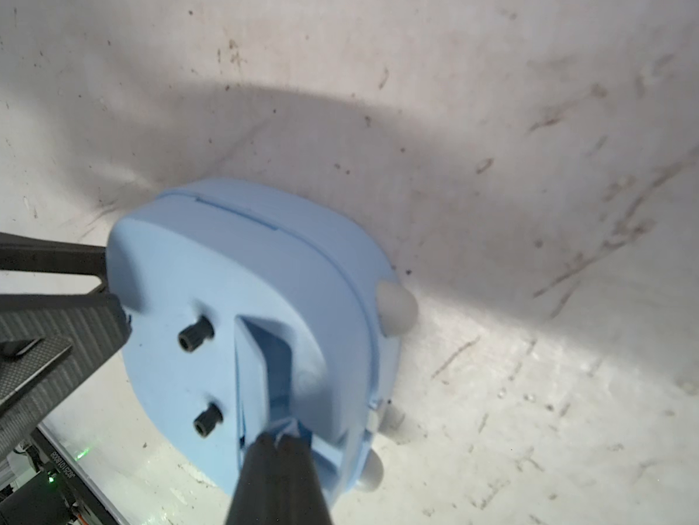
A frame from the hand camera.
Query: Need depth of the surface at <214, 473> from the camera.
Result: 130 mm.
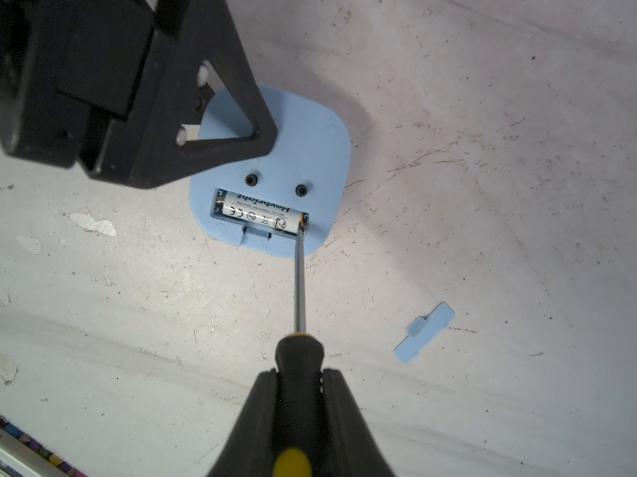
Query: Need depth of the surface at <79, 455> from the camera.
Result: 214 mm.
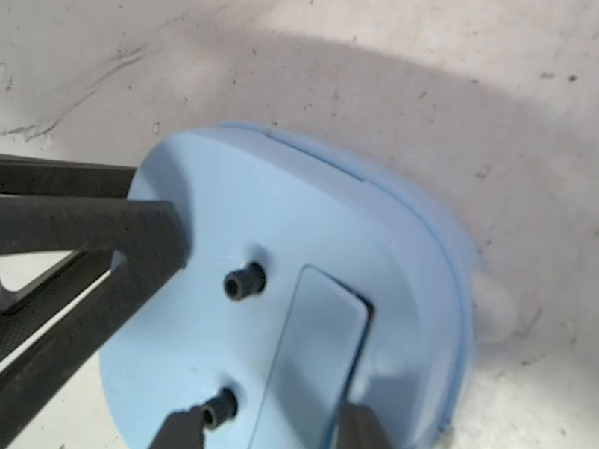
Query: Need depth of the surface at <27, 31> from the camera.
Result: 224 mm.
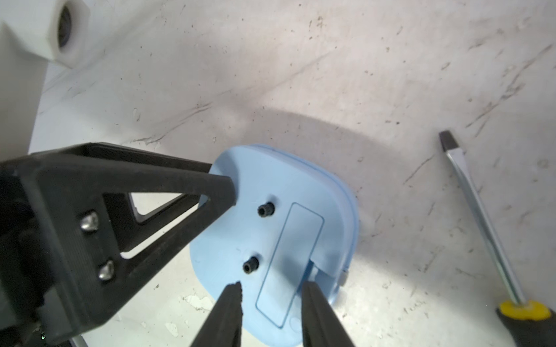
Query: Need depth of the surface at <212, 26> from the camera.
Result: 185 mm.
